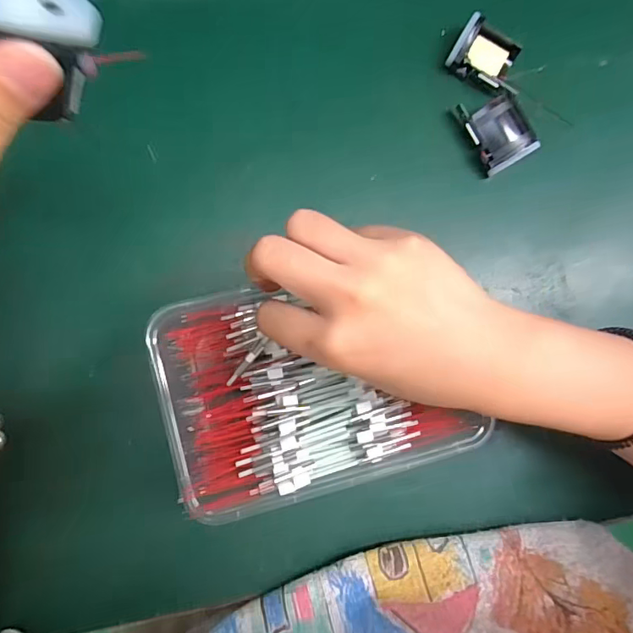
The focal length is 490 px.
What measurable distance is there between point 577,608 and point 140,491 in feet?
0.81

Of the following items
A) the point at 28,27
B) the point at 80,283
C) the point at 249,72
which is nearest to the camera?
the point at 28,27

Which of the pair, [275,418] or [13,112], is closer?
[13,112]

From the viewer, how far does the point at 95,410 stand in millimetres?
290

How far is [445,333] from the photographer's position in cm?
19.5

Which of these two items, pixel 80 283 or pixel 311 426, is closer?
pixel 311 426

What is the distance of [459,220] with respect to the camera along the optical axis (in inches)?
12.91

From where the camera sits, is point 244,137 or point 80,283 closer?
point 80,283

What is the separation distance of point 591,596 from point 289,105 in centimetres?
33.8

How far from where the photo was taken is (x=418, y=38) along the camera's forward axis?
32.9cm

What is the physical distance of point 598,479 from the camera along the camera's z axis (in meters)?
0.30

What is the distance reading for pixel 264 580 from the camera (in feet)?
0.96

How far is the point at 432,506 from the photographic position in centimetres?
30.7

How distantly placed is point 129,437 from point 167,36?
0.25 meters

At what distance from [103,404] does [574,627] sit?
0.920ft

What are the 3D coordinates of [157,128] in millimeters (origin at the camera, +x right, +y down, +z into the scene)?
(-100, -118, 306)

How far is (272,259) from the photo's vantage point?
18.9 centimetres

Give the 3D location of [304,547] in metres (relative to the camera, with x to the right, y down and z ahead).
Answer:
(-0.008, 0.142, 0.300)

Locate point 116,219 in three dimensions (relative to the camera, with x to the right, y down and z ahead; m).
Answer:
(-0.122, -0.059, 0.297)

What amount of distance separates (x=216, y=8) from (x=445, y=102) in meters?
0.16

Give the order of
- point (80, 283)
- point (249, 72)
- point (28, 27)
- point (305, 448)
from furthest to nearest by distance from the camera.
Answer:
1. point (249, 72)
2. point (80, 283)
3. point (305, 448)
4. point (28, 27)

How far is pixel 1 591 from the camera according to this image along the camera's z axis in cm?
25.6

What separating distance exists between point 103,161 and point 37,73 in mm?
172
